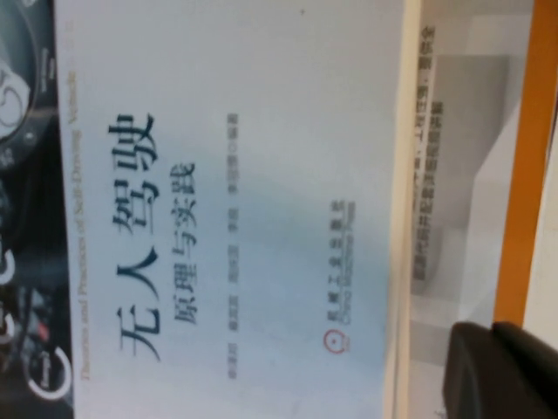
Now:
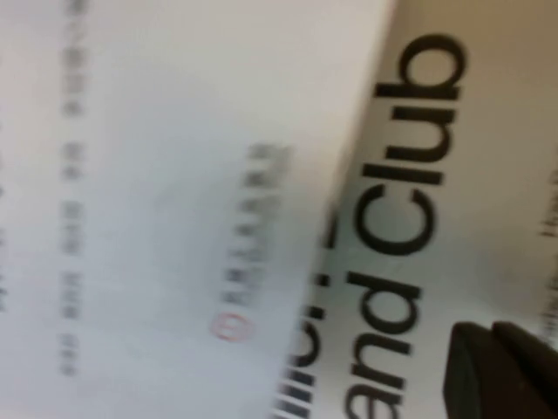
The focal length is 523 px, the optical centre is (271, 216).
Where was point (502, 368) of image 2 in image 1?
on the gripper
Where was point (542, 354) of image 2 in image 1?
on the gripper
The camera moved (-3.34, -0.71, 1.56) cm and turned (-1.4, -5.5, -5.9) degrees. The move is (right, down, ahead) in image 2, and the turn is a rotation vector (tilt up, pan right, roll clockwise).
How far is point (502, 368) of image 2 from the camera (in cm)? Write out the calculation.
In image 1: it moves with the camera, so can't triangulate
Estimated depth: about 9.2 cm
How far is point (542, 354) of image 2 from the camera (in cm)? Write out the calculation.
In image 1: it moves with the camera, so can't triangulate
Estimated depth: about 9.7 cm
